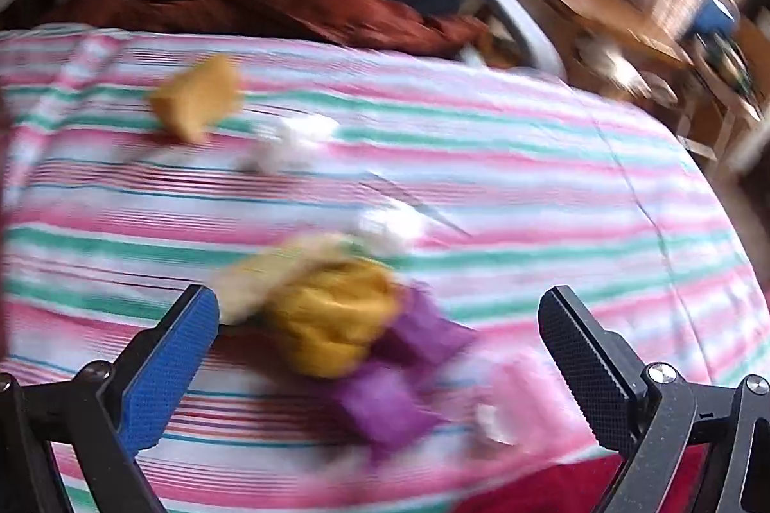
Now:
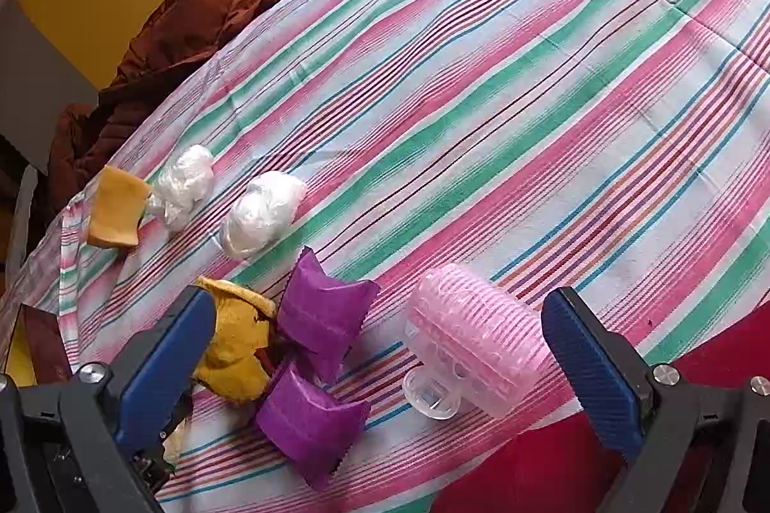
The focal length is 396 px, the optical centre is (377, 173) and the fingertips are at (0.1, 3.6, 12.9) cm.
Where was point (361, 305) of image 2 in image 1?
[467, 344]
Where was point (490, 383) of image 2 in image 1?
[542, 429]
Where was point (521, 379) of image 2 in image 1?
[563, 431]
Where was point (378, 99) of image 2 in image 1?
[490, 206]
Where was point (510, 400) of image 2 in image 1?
[548, 443]
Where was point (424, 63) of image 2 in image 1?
[530, 208]
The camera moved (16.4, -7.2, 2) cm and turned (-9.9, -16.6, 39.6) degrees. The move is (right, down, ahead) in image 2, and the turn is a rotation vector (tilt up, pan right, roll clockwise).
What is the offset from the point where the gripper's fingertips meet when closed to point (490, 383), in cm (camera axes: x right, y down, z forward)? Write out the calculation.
Match in image 1: (542, 429)
Lens distortion: too large to triangulate
Depth: about 13.3 cm
Right of the camera: about 4.4 cm
Down from the camera: about 8.1 cm
Offset = (right, down, depth) - fingertips = (4.4, 8.1, 13.3) - (0.1, 3.6, 12.9) = (4.3, 4.5, 0.4) cm
Between the fingers? no
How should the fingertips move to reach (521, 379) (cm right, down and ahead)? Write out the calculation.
Match in image 1: (563, 431)
Lens distortion: too large to triangulate
Depth: about 12.7 cm
Right of the camera: about 5.4 cm
Down from the camera: about 7.7 cm
Offset = (right, down, depth) - fingertips = (5.4, 7.7, 12.7) - (0.1, 3.6, 12.9) = (5.3, 4.1, -0.2) cm
Between the fingers? no
